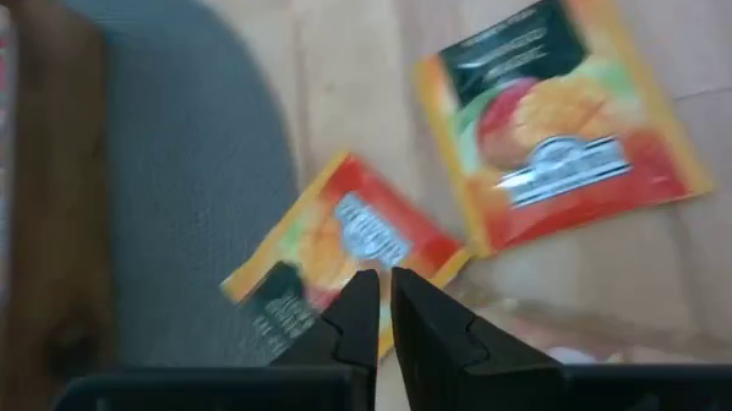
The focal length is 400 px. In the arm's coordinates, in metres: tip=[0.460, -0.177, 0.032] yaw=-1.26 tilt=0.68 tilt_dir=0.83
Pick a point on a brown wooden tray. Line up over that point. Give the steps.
Brown wooden tray: pixel (60, 193)
Where the gripper would land: (407, 282)
Gap right in the picture: about -0.169 m
Gap up in the picture: about 0.047 m
Picture right, in the arm's axes = (cos(yaw), sin(yaw)) = (cos(-1.26), sin(-1.26)) = (0.306, -0.952)
Picture up, in the arm's axes = (-sin(yaw), cos(yaw)) = (0.952, 0.306)
Move = gap right * picture right + gap up * picture up = -0.169 * (0.306, -0.952) + 0.047 * (0.952, 0.306) = (-0.007, 0.175) m
Goal = tip + move = (0.460, -0.177) + (-0.007, 0.175) = (0.453, -0.002) m
Length of the move = sqrt((-0.007)^2 + 0.175^2) = 0.175 m
Already lined up (within 0.02 m)? 0.175 >= 0.02, so no
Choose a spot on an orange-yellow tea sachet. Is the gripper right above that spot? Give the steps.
Orange-yellow tea sachet: pixel (340, 261)
Where the gripper would land: (407, 282)
Gap right in the picture: about -0.024 m
Gap up in the picture: about 0.009 m
Picture right, in the arm's axes = (cos(yaw), sin(yaw)) = (cos(-1.26), sin(-1.26)) = (0.306, -0.952)
Picture up, in the arm's axes = (-sin(yaw), cos(yaw)) = (0.952, 0.306)
Move = gap right * picture right + gap up * picture up = -0.024 * (0.306, -0.952) + 0.009 * (0.952, 0.306) = (0.001, 0.026) m
Goal = tip + move = (0.460, -0.177) + (0.001, 0.026) = (0.461, -0.151) m
Length of the move = sqrt(0.001^2 + 0.026^2) = 0.026 m
Lined up (within 0.02 m)? 0.026 >= 0.02, so no
